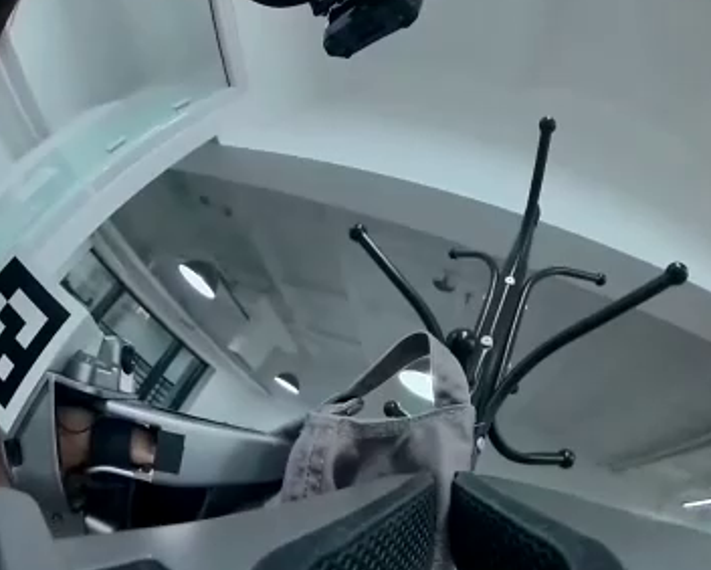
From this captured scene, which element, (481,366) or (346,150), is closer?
(481,366)

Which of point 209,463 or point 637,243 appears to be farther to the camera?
point 637,243

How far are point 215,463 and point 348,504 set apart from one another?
3.26 inches

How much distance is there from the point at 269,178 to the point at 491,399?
1.393 m

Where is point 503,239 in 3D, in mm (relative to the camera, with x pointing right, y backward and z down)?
(498, -961, -168)

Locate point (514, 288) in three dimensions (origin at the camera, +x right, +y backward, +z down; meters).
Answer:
(0.184, -0.325, 0.000)

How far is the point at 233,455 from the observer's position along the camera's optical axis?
133 mm

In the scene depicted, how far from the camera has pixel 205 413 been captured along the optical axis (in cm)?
585.6

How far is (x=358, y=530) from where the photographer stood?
6.2 cm

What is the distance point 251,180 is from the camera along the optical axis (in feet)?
4.863

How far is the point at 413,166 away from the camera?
1.101 meters

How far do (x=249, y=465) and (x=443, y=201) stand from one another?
39.39 inches

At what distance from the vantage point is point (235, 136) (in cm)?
147.0

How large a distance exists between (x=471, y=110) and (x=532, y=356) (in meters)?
1.593

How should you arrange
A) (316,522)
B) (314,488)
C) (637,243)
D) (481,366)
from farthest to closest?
(637,243) → (481,366) → (314,488) → (316,522)

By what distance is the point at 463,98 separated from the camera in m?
1.451

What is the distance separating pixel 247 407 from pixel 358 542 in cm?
684.5

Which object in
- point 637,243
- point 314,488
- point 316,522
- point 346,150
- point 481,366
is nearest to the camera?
point 316,522

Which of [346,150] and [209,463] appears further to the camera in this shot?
[346,150]

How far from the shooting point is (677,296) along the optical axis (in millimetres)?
654

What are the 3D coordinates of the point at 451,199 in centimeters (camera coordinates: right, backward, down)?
(30.6, -97.3, -29.3)

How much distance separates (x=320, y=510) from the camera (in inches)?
2.87

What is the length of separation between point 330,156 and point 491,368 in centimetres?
111.9
